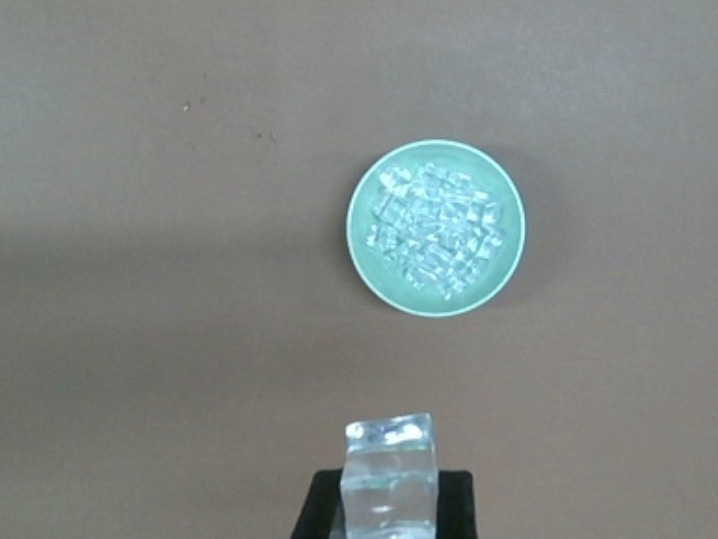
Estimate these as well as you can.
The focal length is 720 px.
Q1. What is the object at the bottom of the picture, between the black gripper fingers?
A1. It is a clear block that looks like an ice cube.

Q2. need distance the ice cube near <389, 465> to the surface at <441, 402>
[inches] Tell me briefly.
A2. The distance separating the ice cube near <389, 465> and the surface at <441, 402> is roughly 18.6 inches.

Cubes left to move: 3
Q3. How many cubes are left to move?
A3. 3 cubes

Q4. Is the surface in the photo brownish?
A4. Yes, the surface is a brownish colour.

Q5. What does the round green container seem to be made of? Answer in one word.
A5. Plastic

